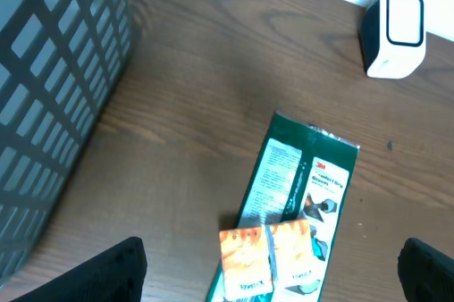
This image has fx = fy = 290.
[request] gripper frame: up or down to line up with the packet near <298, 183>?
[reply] down
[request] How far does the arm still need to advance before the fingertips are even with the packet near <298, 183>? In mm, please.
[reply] around 274 mm
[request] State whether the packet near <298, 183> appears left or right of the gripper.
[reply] right
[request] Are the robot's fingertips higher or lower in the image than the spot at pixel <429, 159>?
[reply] lower
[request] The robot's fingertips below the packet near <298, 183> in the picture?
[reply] yes
